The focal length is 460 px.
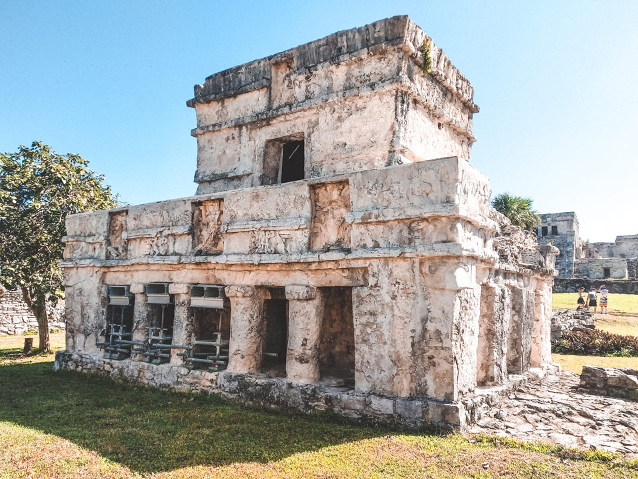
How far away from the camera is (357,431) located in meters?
5.09

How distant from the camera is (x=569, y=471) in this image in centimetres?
404

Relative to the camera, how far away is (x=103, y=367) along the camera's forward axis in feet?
26.8

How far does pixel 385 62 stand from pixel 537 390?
560cm

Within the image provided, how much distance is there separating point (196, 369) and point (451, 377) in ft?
12.7

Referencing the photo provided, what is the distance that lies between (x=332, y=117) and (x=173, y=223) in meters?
3.24

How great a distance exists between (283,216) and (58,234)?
756 centimetres

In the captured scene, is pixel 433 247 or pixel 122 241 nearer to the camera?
pixel 433 247

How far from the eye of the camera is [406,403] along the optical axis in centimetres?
510

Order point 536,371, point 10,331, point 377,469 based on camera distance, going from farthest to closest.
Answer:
point 10,331 > point 536,371 > point 377,469

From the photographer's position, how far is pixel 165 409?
613 cm

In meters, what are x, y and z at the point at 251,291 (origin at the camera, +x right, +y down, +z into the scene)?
(-0.98, 0.74, 6.64)

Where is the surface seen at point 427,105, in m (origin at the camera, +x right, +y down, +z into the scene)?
(1.86, -2.30, 7.92)

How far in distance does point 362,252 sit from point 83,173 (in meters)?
9.75

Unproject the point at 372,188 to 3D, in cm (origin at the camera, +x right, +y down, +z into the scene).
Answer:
(66, -64, 575)

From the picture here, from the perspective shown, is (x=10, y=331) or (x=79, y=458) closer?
(x=79, y=458)

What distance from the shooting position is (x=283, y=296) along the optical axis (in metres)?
7.37

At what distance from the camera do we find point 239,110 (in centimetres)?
916

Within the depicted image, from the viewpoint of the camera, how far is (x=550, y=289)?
8.93 metres

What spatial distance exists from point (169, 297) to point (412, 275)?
13.7ft

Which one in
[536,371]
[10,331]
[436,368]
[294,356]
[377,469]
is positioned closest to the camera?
[377,469]

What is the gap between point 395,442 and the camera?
184 inches
